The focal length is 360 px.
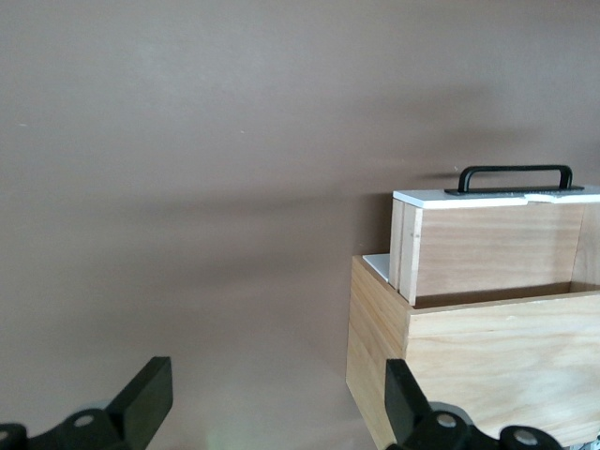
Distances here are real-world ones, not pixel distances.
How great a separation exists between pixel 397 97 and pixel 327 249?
0.264 metres

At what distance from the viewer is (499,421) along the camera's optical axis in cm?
50.2

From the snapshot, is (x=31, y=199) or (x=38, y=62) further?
(x=31, y=199)

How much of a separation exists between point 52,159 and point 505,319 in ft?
2.046

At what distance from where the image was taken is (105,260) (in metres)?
0.532

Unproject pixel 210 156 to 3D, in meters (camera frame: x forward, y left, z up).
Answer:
(0.522, 0.133, 0.105)

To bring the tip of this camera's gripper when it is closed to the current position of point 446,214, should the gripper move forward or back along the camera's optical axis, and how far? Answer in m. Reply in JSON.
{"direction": "forward", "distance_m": 0.286}

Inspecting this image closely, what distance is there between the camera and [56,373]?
56.4 centimetres

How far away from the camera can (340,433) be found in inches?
28.67

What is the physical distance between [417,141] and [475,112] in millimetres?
110

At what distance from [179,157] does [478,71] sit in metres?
0.482

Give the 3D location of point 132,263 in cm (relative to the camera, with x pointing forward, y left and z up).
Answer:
(54.2, 25.5, -5.2)

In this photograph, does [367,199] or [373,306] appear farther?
[367,199]

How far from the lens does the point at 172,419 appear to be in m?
0.633

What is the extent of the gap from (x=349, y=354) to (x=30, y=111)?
23.75 inches

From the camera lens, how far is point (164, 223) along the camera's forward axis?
535 mm

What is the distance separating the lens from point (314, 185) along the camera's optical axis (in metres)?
0.568

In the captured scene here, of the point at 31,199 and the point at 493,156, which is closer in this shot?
the point at 31,199

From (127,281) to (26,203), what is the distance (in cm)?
16.9

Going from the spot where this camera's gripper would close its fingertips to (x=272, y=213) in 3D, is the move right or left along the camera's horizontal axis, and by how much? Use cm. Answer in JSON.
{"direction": "left", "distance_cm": 3.7}

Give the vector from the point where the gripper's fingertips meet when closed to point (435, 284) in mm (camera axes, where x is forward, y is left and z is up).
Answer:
(316, -186, -11)

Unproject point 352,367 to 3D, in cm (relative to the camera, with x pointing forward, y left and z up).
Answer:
(63.6, -8.6, -24.2)

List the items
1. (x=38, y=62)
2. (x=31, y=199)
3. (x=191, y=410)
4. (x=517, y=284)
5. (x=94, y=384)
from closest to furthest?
(x=38, y=62) < (x=31, y=199) < (x=517, y=284) < (x=94, y=384) < (x=191, y=410)

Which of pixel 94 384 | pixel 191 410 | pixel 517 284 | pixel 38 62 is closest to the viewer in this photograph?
pixel 38 62

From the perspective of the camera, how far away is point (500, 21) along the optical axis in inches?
21.94

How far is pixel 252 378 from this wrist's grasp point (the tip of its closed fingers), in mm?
526

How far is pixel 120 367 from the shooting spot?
584mm
